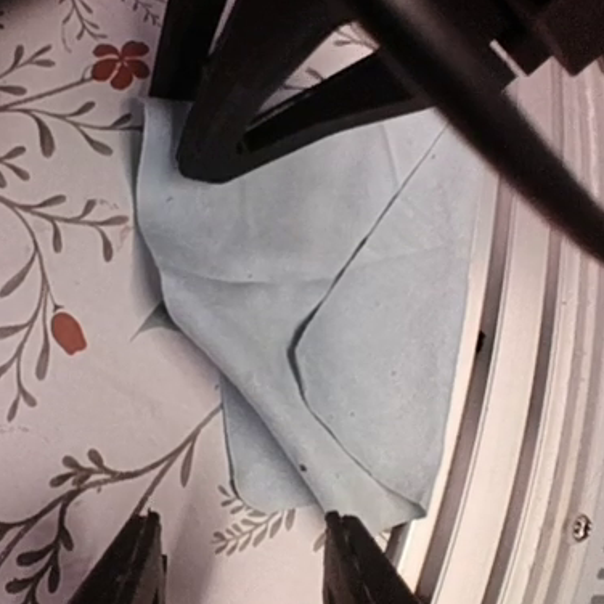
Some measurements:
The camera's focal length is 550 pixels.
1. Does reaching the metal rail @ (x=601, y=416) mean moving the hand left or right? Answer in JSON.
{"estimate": "right"}
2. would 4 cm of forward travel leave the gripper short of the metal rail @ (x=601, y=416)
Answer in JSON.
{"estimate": true}
